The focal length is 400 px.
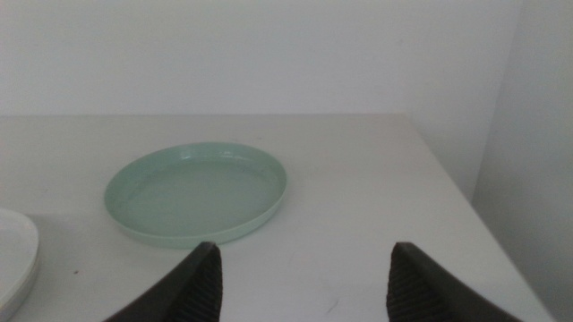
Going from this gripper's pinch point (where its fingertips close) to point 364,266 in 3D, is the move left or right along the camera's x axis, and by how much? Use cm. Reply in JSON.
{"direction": "right", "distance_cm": 6.0}

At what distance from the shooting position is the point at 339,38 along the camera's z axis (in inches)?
23.29

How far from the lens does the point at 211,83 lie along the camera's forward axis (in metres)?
0.622

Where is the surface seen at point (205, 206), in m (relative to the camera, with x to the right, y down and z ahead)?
(-0.085, 0.048, 0.426)

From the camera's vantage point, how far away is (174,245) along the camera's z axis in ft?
1.188

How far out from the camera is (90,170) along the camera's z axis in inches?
19.27

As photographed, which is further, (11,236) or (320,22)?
(320,22)

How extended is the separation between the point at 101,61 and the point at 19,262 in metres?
0.350

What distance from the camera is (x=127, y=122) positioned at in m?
0.616

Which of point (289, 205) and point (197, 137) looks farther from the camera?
point (197, 137)

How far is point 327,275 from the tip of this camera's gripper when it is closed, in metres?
0.232

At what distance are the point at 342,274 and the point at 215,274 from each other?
0.252 meters

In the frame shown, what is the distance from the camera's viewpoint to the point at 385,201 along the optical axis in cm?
43.3

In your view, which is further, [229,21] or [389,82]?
[389,82]

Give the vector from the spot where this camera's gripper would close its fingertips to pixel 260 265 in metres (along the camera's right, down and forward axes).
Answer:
(-0.030, 0.059, 0.232)

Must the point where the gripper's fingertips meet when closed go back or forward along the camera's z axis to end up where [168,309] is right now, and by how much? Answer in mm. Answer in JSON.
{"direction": "back", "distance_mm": 41}

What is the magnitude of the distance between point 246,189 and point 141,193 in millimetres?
114

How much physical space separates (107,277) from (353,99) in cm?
43.6

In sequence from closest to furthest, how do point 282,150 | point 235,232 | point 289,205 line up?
point 235,232, point 289,205, point 282,150

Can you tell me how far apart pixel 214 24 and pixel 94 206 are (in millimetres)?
302

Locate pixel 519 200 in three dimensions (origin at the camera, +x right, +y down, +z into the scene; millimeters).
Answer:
(335, 59, 586)

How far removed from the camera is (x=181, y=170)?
0.487 meters

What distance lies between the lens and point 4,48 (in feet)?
1.957

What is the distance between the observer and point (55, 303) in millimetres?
314

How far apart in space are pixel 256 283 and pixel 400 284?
0.788ft

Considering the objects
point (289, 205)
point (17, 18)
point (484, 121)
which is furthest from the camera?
point (484, 121)

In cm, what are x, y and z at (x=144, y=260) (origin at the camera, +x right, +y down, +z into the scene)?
(-12.4, 8.8, 35.6)
